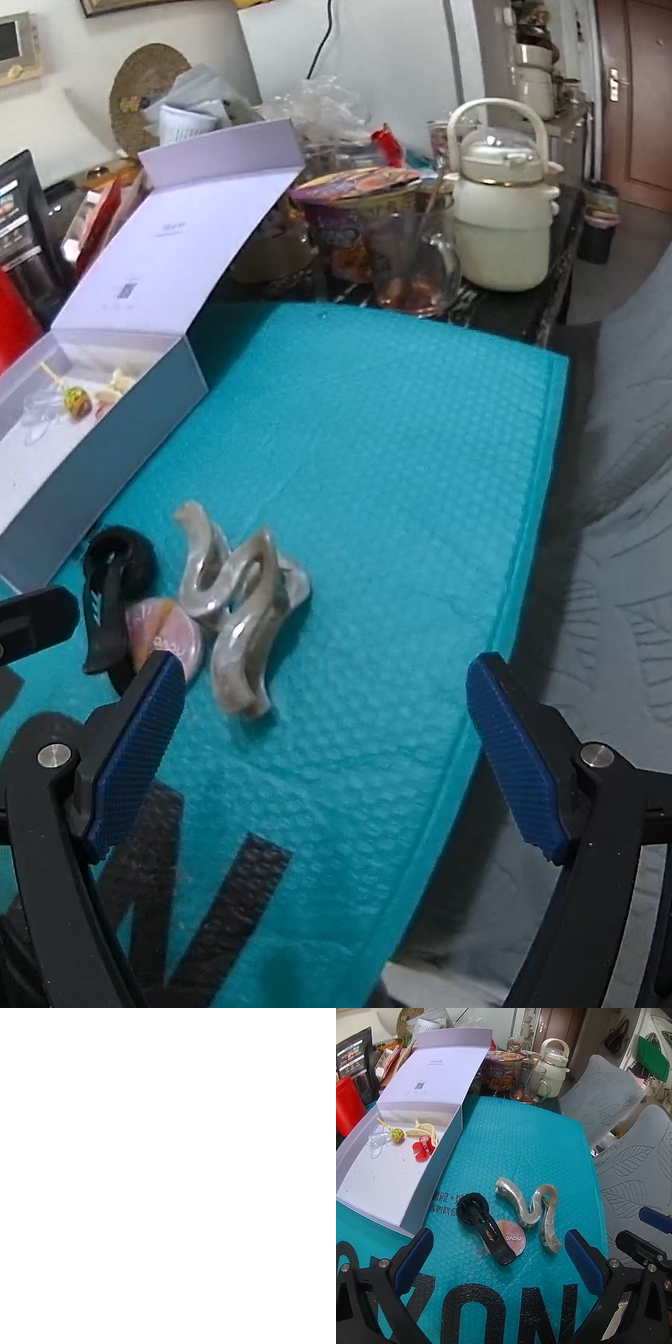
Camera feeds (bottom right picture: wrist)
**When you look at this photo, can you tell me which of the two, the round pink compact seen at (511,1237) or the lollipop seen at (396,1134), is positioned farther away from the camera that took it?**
the lollipop

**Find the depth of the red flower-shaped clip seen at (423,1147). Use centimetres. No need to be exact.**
25 cm

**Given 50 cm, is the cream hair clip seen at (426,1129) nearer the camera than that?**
yes

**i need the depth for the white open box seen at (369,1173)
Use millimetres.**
216 mm

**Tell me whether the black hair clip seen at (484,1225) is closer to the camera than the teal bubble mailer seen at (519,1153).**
yes

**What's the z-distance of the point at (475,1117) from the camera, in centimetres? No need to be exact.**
32 cm

